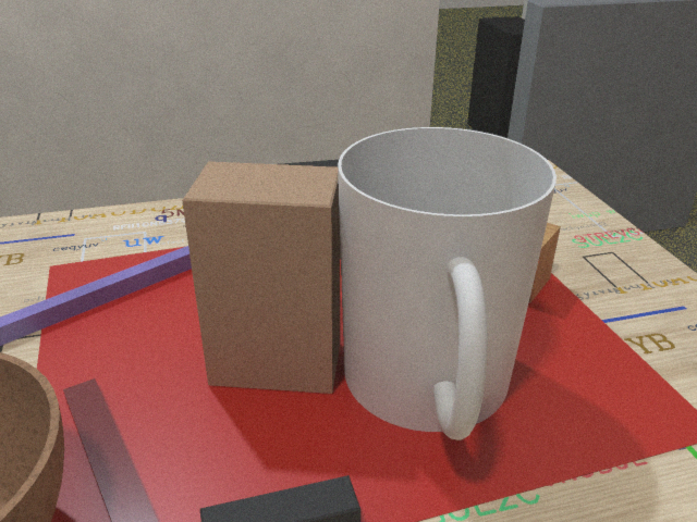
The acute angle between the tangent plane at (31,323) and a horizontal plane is 90°.
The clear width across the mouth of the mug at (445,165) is 9 centimetres.
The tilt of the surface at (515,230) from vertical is 1°.
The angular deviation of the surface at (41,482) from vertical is 2°.
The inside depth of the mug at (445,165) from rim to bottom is 11 centimetres.
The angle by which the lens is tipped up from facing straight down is 58°.
